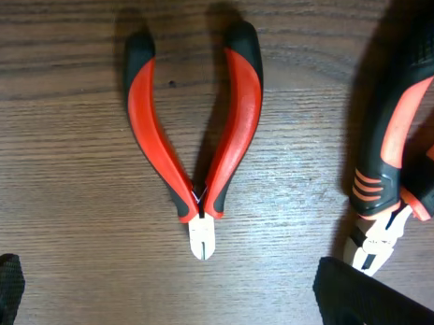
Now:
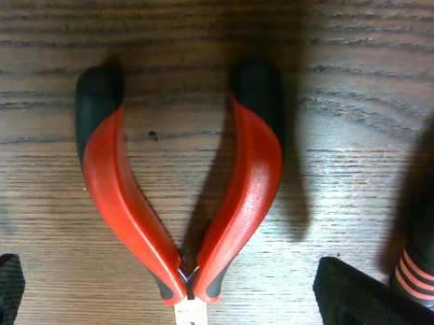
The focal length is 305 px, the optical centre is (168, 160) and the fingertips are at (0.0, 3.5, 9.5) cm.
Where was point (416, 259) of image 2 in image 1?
[363, 170]
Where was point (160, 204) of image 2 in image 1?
[177, 139]
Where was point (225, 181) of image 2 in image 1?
[223, 119]
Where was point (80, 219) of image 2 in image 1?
[117, 157]
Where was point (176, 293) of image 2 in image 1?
[191, 209]
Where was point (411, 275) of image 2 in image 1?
[361, 185]
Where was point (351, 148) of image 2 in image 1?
[308, 89]
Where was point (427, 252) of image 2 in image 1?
[370, 163]
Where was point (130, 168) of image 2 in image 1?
[156, 111]
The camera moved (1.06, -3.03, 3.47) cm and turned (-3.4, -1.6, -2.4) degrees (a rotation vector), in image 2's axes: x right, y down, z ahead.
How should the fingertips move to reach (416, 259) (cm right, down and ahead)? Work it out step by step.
Same point in image 1: (363, 170)
Lens distortion: small
Without the rotation = (363, 170) rotated by (3.4, 1.6, 2.4) degrees = (375, 160)
Shift in y = 160 - 259 = -99 px
Pixels from centre = 160 - 160 = 0 px
Depth = (focal length * move down - pixels from centre * move ahead) / shift = (305 * (-3.03) - 0 * 3.47) / (-99) = (-924.15 - 0) / (-99) = -924.15 / (-99) = 9.3 cm
Right of the camera = (x - centre x) * depth / focal length = (416 - 168) * 9.3 / 305 = 7.6 cm
Down from the camera = (y - centre y) * depth / focal length = (259 - 160) * 9.3 / 305 = 3.0 cm
From the fingertips = (right, down, depth) - fingertips = (7.6, 3.0, 9.3) - (0.0, 3.5, 9.5) = (7.6, -0.5, -0.2) cm
Between the fingers? no
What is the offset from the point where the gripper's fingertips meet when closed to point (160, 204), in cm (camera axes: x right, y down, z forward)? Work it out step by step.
Same point in image 1: (177, 139)
Lens distortion: small
Without the rotation = (177, 139) rotated by (3.4, 1.6, 2.4) degrees = (187, 121)
Shift in y = 121 - 204 = -83 px
Pixels from centre = 121 - 160 = -39 px
Depth = (focal length * move down - pixels from centre * move ahead) / shift = (305 * (-3.03) - (-39) * 3.47) / (-83) = (-924.15 - (-135.33)) / (-83) = -788.82 / (-83) = 9.5 cm
Right of the camera = (x - centre x) * depth / focal length = (160 - 168) * 9.5 / 305 = -0.2 cm
Down from the camera = (y - centre y) * depth / focal length = (204 - 160) * 9.5 / 305 = 1.4 cm
From the fingertips = (right, down, depth) - fingertips = (-0.2, 1.4, 9.5) - (0.0, 3.5, 9.5) = (-0.2, -2.1, 0.0) cm
Between the fingers? no
